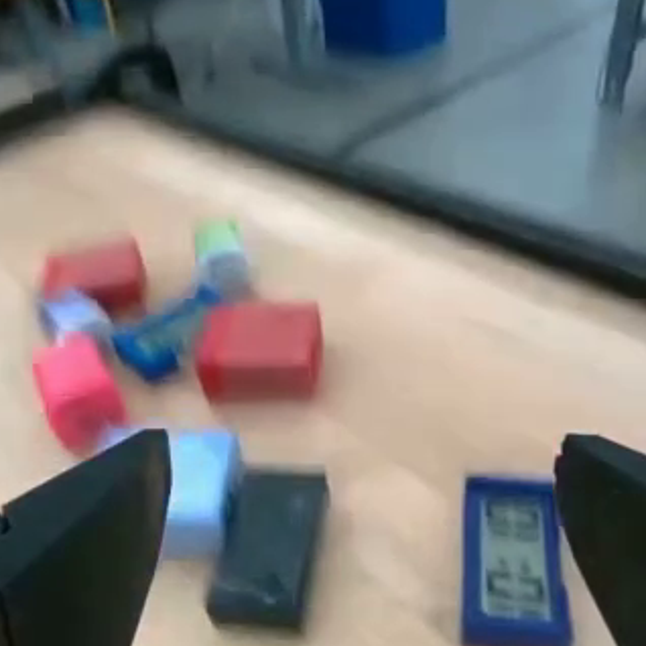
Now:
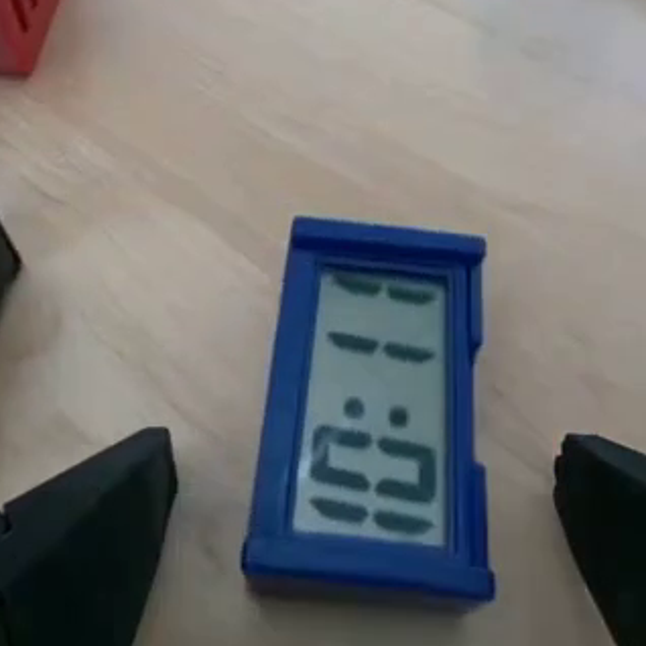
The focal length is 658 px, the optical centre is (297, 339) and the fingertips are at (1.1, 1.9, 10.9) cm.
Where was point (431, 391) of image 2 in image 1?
[538, 553]
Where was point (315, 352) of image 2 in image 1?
[482, 537]
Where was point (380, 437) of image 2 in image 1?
[517, 576]
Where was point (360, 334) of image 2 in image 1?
[502, 528]
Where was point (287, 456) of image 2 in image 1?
[476, 581]
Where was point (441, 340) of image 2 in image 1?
[542, 529]
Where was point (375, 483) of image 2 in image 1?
[516, 596]
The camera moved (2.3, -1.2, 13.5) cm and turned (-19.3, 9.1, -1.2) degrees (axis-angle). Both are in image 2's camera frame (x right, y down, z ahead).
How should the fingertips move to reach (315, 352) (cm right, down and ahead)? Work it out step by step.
In image 1: (482, 537)
Lens distortion: too large to triangulate
Depth ≈ 9.8 cm
Right of the camera = (x − centre x) × depth ÷ focal length = (315 − 297) × 9.8 ÷ 658 = 0.3 cm
Down from the camera = (y − centre y) × depth ÷ focal length = (352 − 339) × 9.8 ÷ 658 = 0.2 cm
Offset = (right, down, depth) − fingertips = (0.3, 0.2, 9.8) − (1.1, 1.9, 10.9) = (-0.8, -1.7, -1.1) cm
Between the fingers? no
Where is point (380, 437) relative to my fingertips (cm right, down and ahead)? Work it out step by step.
In image 1: (517, 576)
Lens distortion: small
Corrected for the turn = (517, 576) rotated by (19.3, -9.1, 1.2) degrees = (393, 343)
Disparity in y = 343 − 437 = -94 px
Pixels from centre = 343 − 339 = 4 px
Depth = (focal length × move down − pixels from centre × move ahead) ÷ disparity = (658 × (-1.2) − 4 × 13.5) ÷ (-94) = (-789.6 − 54) ÷ (-94) = -843.6 ÷ (-94) = 9.0 cm
Right of the camera = (x − centre x) × depth ÷ focal length = (380 − 297) × 9.0 ÷ 658 = 1.1 cm
Down from the camera = (y − centre y) × depth ÷ focal length = (437 − 339) × 9.0 ÷ 658 = 1.3 cm
Offset = (right, down, depth) − fingertips = (1.1, 1.3, 9.0) − (1.1, 1.9, 10.9) = (0.0, -0.6, -1.9) cm
Between the fingers? maybe
